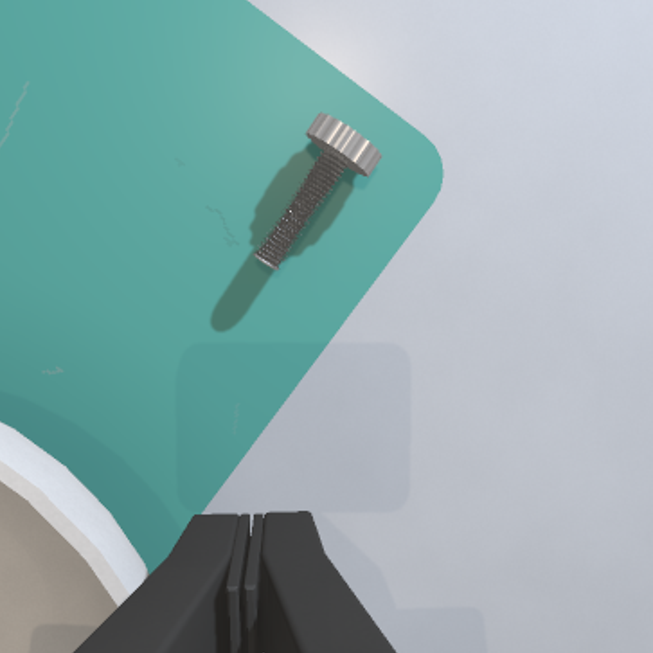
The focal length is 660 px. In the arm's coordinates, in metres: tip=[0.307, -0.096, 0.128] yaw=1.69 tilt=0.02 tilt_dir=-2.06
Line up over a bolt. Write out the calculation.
Bolt: pixel (319, 182)
Where the gripper would land: (268, 469)
Gap right in the picture ≈ 0.014 m
Gap up in the picture ≈ 0.078 m
Picture right, in the arm's axes = (cos(yaw), sin(yaw)) = (cos(1.69), sin(1.69)) = (-0.119, 0.993)
Picture up, in the arm's axes = (-sin(yaw), cos(yaw)) = (-0.993, -0.119)
Move = gap right * picture right + gap up * picture up = 0.014 * (-0.119, 0.993) + 0.078 * (-0.993, -0.119) = (-0.079, 0.005) m
New position = tip + move = (0.307, -0.096) + (-0.079, 0.005) = (0.228, -0.091) m
Distance to move = sqrt((-0.079)^2 + 0.005^2) = 0.079 m
Lined up to begin with (within 0.02 m)? 0.079 >= 0.02, so no
